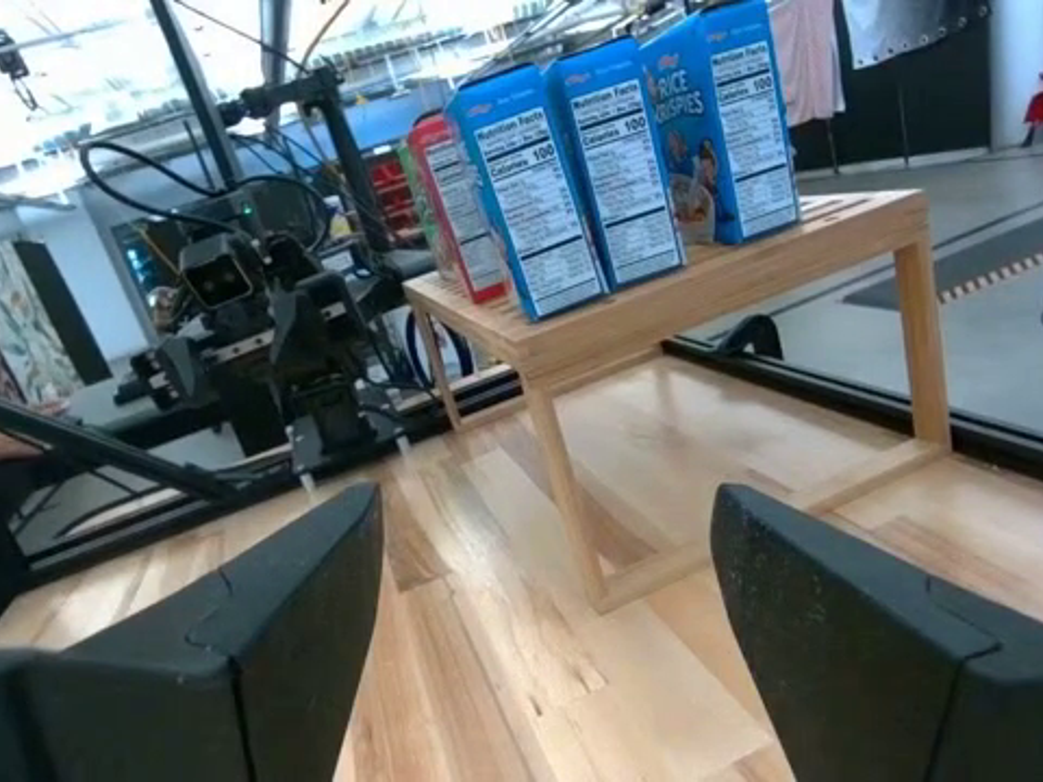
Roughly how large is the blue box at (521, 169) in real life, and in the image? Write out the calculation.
Physical size: about 12.3 cm
Edges: (488, 76), (572, 307)
Size in pixels = sqrt((572 - 488)^2 + (307 - 76)^2) = 246 px
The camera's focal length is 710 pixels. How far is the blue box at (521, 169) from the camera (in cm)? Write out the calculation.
Depth = focal length * physical size / size in pixels = 710 * 12.3 / 246 = 35.5 cm
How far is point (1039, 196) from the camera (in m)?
4.333
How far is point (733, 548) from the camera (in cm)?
9.7
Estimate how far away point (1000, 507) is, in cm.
38.5
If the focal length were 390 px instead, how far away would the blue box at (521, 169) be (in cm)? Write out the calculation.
Depth = focal length * physical size / size in pixels = 390 * 12.3 / 246 = 19.5 cm
